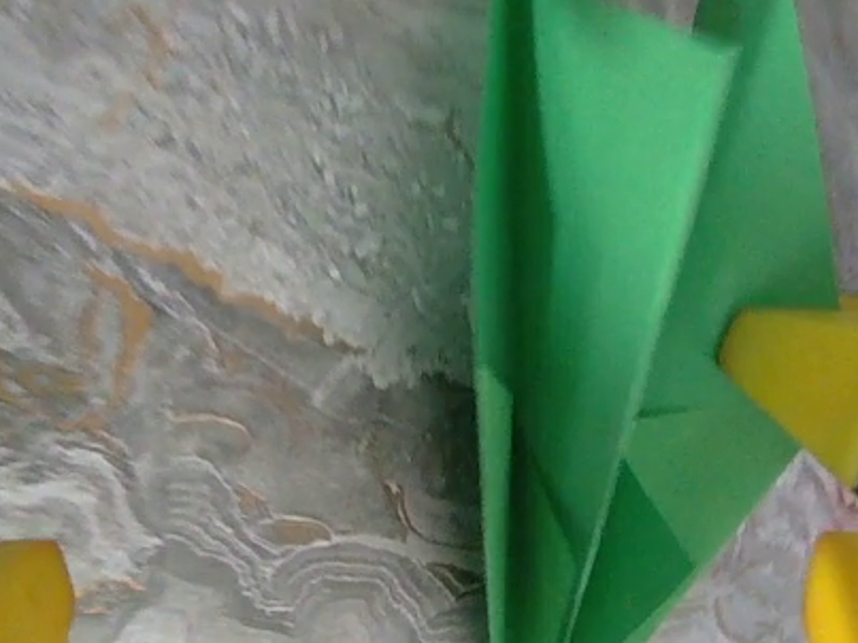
Query: In which direction and by how much should the end effector translate sideways to align with the paper plane at pixel 624,375? Answer in m. Number only. Count right as positive.
Result: +0.035
Query: What's the approach distance from the fingertips to the paper plane at pixel 624,375? Answer in m. Number only.
Result: 0.060
